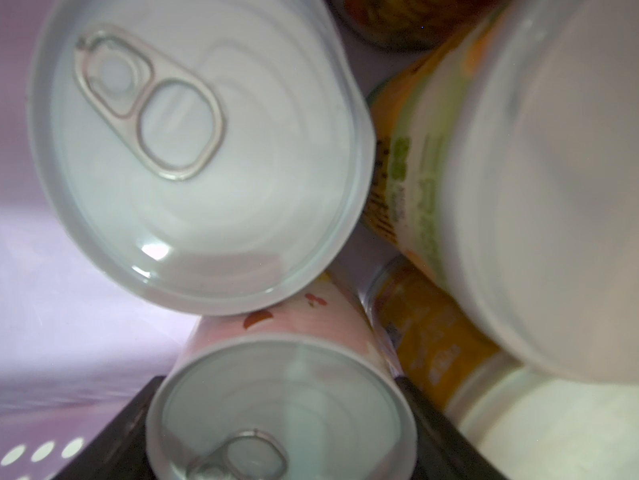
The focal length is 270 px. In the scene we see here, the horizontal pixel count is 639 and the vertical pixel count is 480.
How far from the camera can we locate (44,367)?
129 millimetres

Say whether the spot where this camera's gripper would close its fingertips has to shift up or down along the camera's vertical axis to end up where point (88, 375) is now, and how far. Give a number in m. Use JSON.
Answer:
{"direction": "down", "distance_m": 0.020}

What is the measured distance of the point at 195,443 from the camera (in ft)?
0.215

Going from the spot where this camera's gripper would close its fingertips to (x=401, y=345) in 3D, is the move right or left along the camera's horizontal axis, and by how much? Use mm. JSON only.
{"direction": "right", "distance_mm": 43}

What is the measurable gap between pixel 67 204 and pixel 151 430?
59 mm

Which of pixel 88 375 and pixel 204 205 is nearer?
pixel 204 205

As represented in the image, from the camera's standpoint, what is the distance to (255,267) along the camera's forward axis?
0.233 ft

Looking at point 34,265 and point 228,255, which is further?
point 34,265

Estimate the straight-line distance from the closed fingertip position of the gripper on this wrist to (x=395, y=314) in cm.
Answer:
5.5

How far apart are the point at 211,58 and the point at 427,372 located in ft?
0.342

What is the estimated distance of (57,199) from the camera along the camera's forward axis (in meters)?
0.057

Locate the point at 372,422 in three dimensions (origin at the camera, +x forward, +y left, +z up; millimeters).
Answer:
(69, -13, -42)

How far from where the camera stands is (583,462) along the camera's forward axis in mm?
90

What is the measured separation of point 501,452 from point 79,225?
128 millimetres

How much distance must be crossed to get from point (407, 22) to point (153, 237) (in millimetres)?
98

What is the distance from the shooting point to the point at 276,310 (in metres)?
0.073

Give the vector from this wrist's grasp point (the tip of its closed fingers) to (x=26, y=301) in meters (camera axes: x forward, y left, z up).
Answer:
(0.023, 0.137, 0.021)

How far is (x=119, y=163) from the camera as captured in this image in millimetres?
58

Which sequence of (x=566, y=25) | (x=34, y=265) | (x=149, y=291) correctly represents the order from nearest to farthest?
(x=566, y=25)
(x=149, y=291)
(x=34, y=265)

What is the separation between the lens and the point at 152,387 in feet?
0.267

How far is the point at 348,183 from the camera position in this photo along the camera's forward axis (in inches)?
2.70

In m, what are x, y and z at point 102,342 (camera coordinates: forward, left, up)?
(0.131, 0.118, -0.052)

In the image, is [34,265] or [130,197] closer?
[130,197]

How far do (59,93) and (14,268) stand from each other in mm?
117

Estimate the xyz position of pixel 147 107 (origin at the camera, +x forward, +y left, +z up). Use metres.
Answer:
(0.056, 0.039, 0.028)

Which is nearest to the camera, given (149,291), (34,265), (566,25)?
(566,25)
